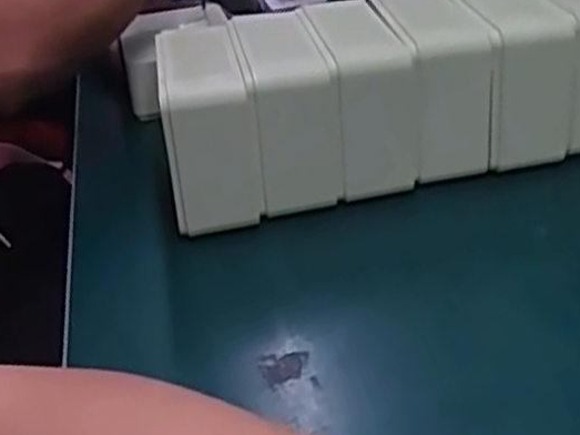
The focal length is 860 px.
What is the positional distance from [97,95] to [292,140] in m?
0.299

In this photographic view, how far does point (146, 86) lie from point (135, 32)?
0.120 meters

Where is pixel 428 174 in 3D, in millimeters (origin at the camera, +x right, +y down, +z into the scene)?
(95, -30, 596)

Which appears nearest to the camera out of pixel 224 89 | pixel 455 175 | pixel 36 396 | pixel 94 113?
pixel 36 396

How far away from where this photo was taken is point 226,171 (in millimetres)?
553

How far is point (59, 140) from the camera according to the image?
118.2 centimetres

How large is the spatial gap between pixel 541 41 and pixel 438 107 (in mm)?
78

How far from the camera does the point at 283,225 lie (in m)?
0.587

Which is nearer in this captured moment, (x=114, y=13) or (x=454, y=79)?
(x=454, y=79)

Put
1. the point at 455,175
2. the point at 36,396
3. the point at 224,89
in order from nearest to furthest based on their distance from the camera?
the point at 36,396
the point at 224,89
the point at 455,175

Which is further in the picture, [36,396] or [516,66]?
[516,66]

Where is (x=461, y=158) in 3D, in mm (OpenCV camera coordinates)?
(118, -41, 595)

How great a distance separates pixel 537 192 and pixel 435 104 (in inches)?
3.77

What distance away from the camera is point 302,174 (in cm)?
57.2

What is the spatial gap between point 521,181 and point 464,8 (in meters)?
0.131

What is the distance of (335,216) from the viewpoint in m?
0.590

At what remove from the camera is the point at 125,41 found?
81.3 cm

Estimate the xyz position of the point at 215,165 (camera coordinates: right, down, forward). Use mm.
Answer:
(-48, -33, 548)

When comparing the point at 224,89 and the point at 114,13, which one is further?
the point at 114,13

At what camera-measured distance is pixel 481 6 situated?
0.616m

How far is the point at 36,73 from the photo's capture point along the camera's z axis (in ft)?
2.047

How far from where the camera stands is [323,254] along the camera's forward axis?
0.588 metres

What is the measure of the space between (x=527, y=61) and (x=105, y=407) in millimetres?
401
